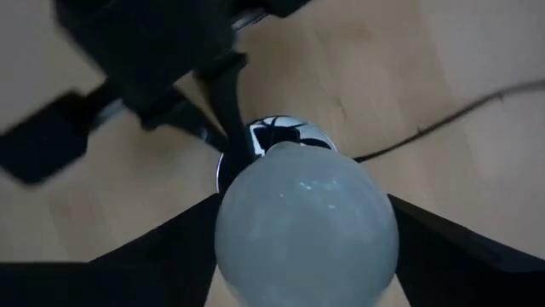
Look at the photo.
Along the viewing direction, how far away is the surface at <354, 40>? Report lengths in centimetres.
22.1 cm or so.
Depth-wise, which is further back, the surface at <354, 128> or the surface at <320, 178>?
Probably the surface at <354, 128>.
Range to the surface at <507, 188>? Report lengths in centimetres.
The camera is 22.7 cm from the surface at <507, 188>.
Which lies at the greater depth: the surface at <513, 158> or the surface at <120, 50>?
The surface at <513, 158> is further away.
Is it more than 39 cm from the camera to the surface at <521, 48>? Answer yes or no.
no
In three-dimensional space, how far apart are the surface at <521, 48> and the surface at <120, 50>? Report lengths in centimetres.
~28.4 cm
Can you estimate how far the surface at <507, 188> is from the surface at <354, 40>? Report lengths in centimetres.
The distance is about 17.6 cm.
